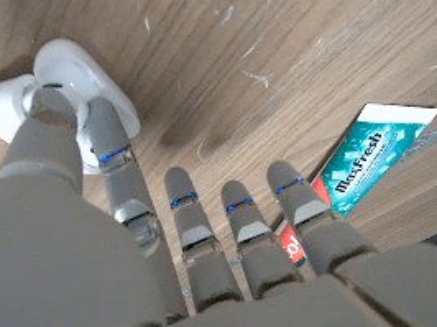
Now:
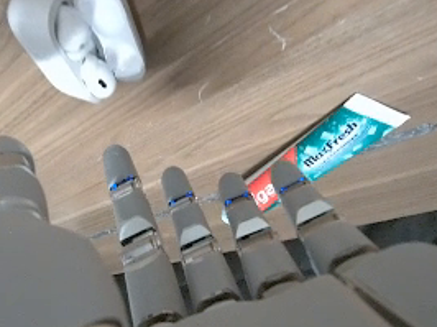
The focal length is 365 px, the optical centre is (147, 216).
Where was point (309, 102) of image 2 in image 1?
[318, 128]
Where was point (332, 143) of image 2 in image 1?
[360, 161]
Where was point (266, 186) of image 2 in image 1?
hidden
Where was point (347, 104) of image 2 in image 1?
[361, 117]
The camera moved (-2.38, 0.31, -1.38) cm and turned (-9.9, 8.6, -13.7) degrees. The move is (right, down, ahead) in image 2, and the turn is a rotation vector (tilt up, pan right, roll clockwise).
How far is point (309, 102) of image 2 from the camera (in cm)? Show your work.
In image 1: (318, 128)
Lens distortion: small, but non-square pixels can throw off triangulation
Depth ≈ 25.4 cm
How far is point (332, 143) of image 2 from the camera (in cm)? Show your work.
In image 1: (360, 161)
Lens distortion: small, but non-square pixels can throw off triangulation
Depth ≈ 28.0 cm
